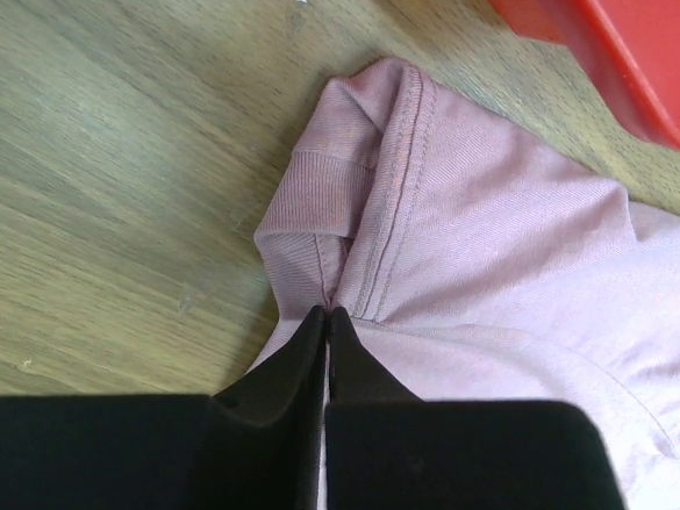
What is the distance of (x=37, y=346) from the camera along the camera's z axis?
163 millimetres

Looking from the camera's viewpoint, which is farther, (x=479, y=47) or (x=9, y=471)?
(x=479, y=47)

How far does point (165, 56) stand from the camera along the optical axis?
129mm

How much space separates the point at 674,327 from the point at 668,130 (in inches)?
6.55

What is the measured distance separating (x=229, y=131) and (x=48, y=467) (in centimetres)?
12.3

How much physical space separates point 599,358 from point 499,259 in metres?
0.086

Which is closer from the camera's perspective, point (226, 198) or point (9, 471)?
point (9, 471)

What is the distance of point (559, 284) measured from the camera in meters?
0.173

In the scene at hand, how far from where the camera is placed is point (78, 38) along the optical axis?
4.88 inches

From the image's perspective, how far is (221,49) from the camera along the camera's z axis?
0.131 metres

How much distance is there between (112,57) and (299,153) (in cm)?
5.8

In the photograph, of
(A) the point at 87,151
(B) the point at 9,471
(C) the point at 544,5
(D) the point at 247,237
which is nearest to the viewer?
(B) the point at 9,471

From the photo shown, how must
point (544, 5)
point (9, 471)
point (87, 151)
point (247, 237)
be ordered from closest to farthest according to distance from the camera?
point (9, 471)
point (544, 5)
point (87, 151)
point (247, 237)

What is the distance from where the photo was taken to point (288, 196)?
0.141 meters

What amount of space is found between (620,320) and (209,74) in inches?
7.37

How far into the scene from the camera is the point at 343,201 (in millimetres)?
142

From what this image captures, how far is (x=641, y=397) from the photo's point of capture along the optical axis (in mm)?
220

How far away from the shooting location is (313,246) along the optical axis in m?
0.146

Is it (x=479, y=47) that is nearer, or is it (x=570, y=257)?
(x=479, y=47)

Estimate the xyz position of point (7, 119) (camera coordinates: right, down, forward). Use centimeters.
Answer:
(-9.4, -3.9, 13.0)

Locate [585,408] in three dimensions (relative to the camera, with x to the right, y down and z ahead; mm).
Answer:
(118, 74, 214)

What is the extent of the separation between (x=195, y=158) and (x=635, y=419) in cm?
24.3

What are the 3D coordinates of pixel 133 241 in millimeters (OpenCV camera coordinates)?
(-69, -5, 152)
